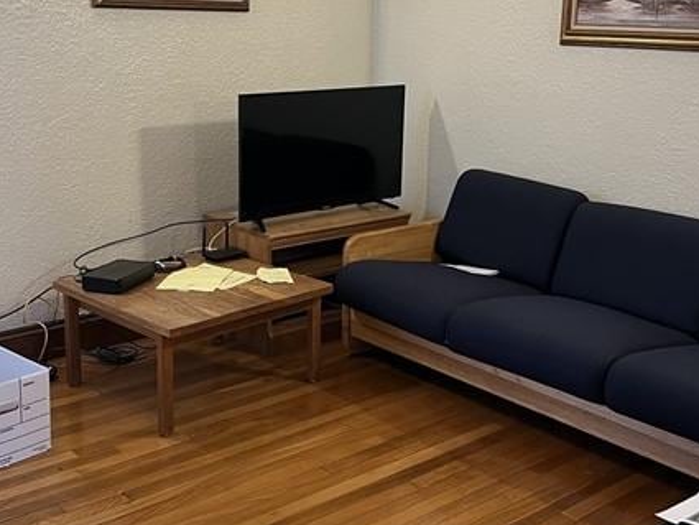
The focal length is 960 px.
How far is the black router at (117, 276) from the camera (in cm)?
358.0
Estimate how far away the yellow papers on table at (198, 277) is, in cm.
371.5
